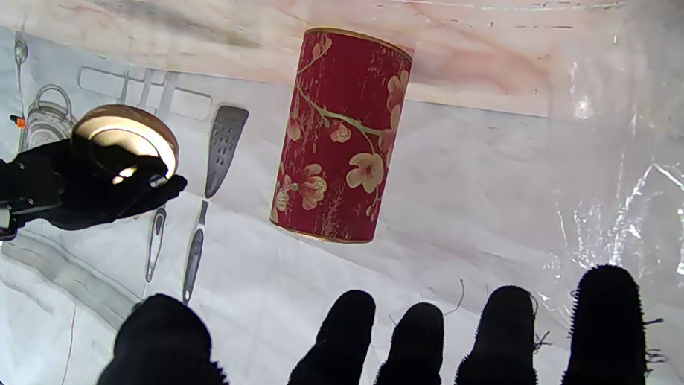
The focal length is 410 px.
**Question:** camera to the spot at (436,37) distance pls
[inches]
**Answer:** 12.0 inches.

**Question:** camera to the spot at (42,254) distance pls
[inches]
**Answer:** 41.3 inches.

**Question:** camera to the spot at (162,274) distance pls
[inches]
**Answer:** 30.6 inches.

**Question:** camera to the spot at (320,223) distance pls
[inches]
**Answer:** 13.5 inches.

**Question:** camera to the spot at (117,21) distance pls
[inches]
**Answer:** 20.8 inches.

